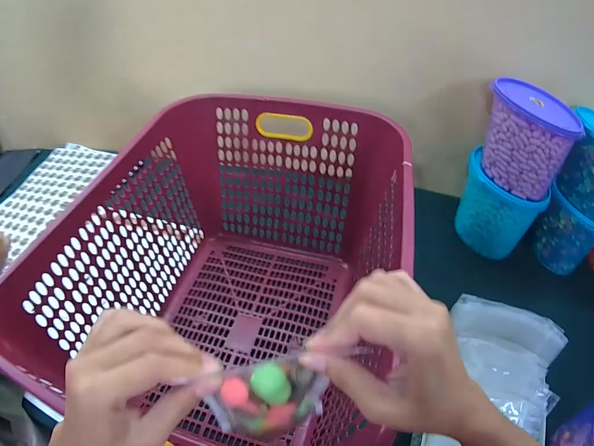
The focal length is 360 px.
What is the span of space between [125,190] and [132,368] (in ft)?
1.39

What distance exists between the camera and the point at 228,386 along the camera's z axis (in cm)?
20.5

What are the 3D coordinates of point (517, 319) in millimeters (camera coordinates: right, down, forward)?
(366, 144, 488)

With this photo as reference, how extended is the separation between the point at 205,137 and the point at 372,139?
0.30 meters

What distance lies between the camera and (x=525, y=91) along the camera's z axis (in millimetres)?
580

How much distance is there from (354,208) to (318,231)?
99 millimetres

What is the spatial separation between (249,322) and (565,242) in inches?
29.79

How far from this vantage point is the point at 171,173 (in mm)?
624

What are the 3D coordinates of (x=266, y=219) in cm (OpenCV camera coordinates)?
(-6.2, -0.6, 74.7)

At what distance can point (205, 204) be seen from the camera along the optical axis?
720mm

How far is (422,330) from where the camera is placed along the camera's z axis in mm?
158

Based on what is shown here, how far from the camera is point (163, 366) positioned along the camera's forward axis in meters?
0.15

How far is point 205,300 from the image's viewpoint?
2.115ft

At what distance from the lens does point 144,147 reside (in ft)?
1.78

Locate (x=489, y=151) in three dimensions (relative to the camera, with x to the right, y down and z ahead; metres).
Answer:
(0.398, -0.148, 0.649)

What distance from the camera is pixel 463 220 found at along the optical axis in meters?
0.76

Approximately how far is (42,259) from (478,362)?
2.082 ft
